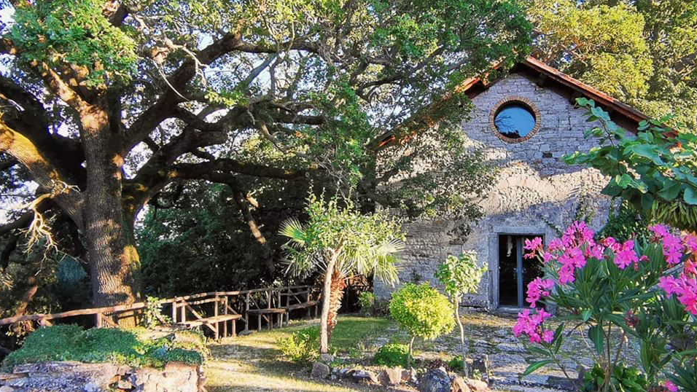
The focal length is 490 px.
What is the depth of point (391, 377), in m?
7.305
